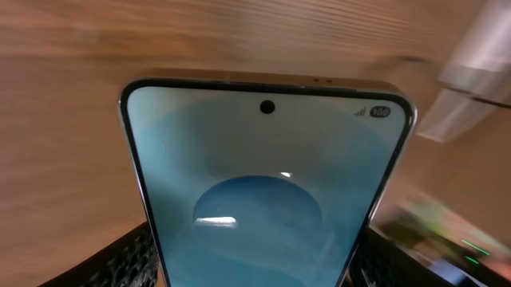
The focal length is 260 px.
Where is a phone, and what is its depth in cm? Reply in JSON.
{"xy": [267, 150], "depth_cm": 7.0}
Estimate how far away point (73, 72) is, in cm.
12.2
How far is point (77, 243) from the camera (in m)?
0.18
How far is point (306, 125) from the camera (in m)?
0.07
